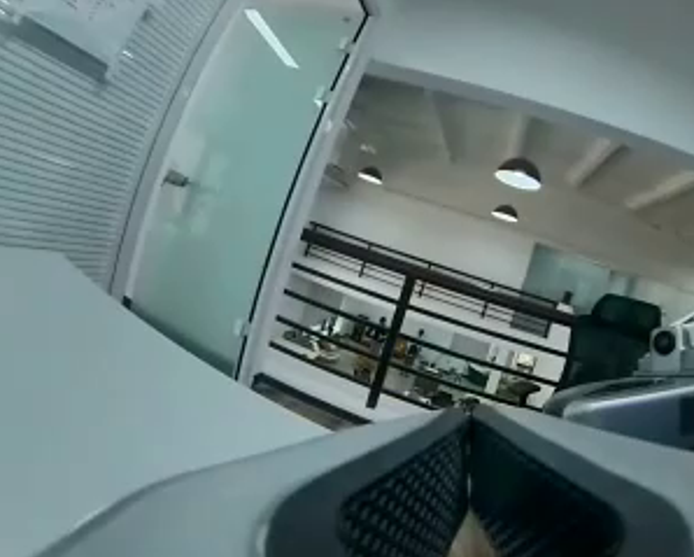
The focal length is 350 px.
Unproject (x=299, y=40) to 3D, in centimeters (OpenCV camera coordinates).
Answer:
(-36.4, -136.2, 187.7)

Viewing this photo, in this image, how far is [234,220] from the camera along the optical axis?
80.36 inches

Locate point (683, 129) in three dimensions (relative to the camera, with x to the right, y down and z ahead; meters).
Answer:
(1.936, -0.885, 1.315)

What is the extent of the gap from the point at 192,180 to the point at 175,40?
118.4 centimetres

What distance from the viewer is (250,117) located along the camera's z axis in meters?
1.983

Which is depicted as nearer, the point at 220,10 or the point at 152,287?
the point at 220,10

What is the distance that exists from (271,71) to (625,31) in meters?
2.264

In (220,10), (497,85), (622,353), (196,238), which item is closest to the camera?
(220,10)

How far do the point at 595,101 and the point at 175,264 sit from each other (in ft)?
8.758

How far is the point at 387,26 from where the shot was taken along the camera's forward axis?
1.972 m

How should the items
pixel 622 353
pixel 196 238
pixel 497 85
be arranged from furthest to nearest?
pixel 196 238, pixel 497 85, pixel 622 353

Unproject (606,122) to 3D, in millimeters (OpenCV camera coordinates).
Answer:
(1434, -904, 1500)

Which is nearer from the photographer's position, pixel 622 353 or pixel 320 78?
pixel 622 353

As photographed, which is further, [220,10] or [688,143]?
[688,143]

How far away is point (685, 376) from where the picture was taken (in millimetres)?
151

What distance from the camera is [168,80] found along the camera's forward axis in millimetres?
1052

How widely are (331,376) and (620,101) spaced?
2612 millimetres

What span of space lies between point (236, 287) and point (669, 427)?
2.106 meters

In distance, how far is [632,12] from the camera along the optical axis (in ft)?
4.529

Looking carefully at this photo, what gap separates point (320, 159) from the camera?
79.89 inches

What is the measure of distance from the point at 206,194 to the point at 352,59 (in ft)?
3.769

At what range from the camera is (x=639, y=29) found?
1.374m

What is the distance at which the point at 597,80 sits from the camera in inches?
59.39
